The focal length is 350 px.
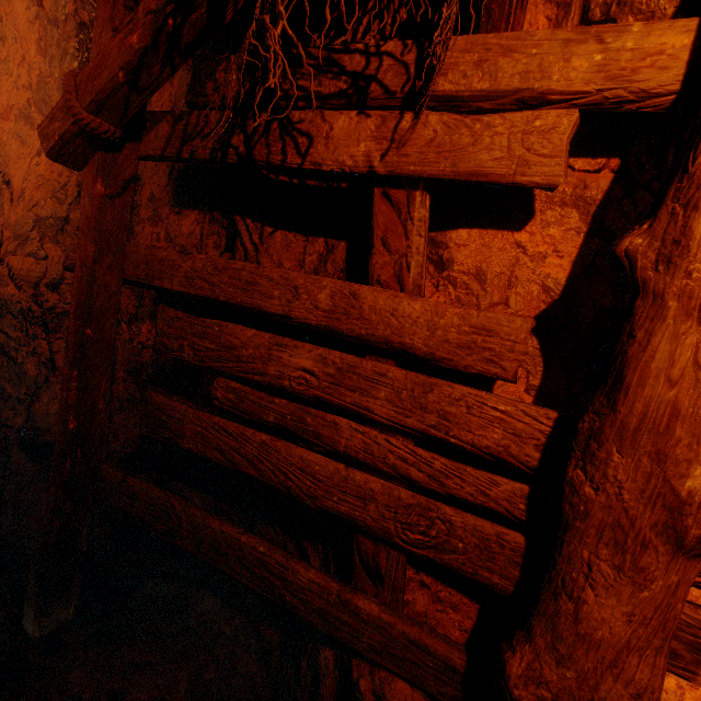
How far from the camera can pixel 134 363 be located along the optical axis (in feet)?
8.41

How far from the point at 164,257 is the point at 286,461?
126cm

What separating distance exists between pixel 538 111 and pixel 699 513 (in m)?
1.32

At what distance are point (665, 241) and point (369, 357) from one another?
3.42 feet

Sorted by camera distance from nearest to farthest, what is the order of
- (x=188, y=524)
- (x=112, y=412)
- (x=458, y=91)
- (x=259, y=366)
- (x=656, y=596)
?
(x=656, y=596)
(x=458, y=91)
(x=259, y=366)
(x=188, y=524)
(x=112, y=412)

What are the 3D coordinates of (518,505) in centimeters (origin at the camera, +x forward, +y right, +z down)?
(130, 63, 58)

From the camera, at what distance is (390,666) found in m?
1.48

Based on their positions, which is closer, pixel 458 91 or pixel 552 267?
pixel 458 91

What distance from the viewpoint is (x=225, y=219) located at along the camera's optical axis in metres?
2.20

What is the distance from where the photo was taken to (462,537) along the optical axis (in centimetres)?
137

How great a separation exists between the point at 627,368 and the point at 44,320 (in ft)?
12.6

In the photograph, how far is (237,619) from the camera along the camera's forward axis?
7.94ft

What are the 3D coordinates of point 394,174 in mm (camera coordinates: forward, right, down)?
(1441, 182, -723)

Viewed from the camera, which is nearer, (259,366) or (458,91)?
(458,91)

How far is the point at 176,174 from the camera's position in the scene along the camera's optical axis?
2.36 meters

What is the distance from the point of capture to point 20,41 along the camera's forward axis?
3.16 metres

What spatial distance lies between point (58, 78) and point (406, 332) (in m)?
3.71

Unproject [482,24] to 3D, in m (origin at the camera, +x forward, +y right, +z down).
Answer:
(1.37, 0.51, -1.27)

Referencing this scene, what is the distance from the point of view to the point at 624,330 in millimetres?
1023

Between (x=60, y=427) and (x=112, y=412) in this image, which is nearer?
(x=60, y=427)

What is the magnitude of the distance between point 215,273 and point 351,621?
173 centimetres

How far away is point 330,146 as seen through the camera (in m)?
1.52

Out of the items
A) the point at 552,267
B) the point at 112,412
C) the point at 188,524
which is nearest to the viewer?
the point at 552,267
